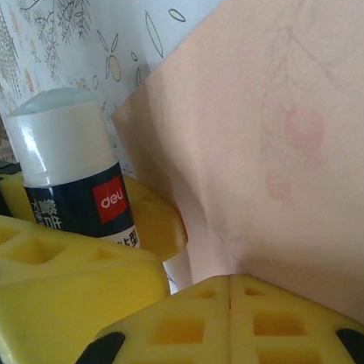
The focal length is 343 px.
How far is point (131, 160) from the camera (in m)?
0.13
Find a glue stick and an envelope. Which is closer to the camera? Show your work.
Glue stick: pixel (70, 171), depth ~ 8.4 cm
Envelope: pixel (337, 127), depth ~ 5.4 cm
Comparison: 5.4 < 8.4
Answer: envelope
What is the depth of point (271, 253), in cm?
7.7
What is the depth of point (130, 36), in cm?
10.4
